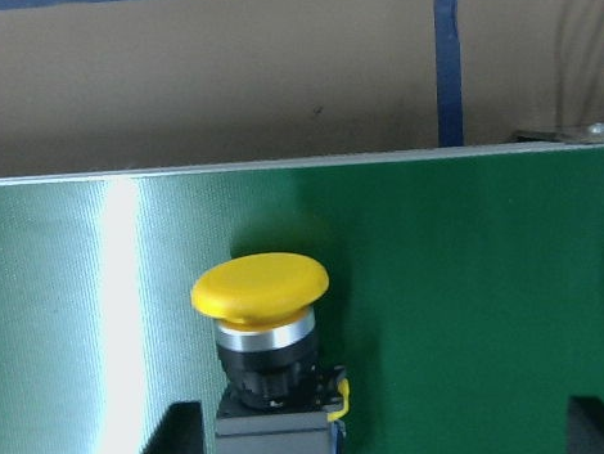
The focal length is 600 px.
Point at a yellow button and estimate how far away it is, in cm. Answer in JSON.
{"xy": [255, 290], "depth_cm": 16.8}
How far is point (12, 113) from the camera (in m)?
0.258
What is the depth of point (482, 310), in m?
0.192
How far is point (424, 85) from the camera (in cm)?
25.0
